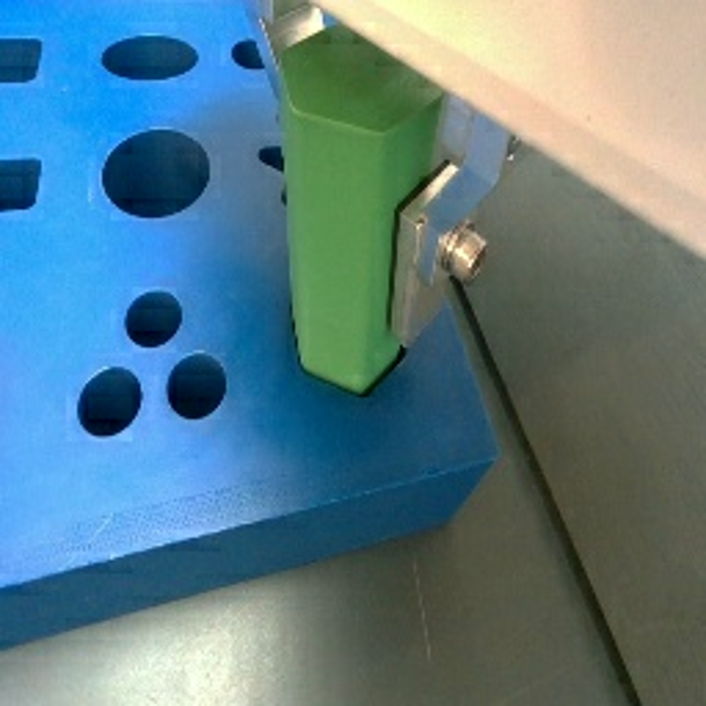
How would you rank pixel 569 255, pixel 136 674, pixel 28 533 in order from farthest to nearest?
1. pixel 569 255
2. pixel 136 674
3. pixel 28 533

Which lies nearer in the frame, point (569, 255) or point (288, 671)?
point (288, 671)

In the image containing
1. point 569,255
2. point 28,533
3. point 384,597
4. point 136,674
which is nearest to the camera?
point 28,533

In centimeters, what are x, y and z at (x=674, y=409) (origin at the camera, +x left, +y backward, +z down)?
(-12.7, -16.4, 1.6)

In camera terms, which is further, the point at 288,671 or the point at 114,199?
the point at 114,199

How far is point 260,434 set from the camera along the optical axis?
5.69 inches

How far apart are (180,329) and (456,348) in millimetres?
106

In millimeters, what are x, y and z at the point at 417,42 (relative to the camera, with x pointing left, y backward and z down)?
(-12, -72, -39)

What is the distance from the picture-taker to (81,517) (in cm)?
12.7

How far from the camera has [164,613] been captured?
6.12 inches

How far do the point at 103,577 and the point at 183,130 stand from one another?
151 millimetres

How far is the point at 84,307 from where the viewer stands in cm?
15.6

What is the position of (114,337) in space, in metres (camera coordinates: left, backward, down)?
(0.082, -0.152, -0.004)

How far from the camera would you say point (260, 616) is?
0.16 meters

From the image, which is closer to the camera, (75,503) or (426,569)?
(75,503)

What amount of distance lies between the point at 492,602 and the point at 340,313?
0.364 ft

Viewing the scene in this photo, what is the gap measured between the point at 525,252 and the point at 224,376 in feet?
0.50

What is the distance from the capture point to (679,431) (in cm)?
16.2

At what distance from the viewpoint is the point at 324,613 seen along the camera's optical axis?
0.16 m

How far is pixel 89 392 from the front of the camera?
0.15 metres

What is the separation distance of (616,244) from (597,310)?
23 millimetres

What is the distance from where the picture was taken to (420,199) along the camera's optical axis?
11.3 centimetres

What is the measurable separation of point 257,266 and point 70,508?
0.09 m
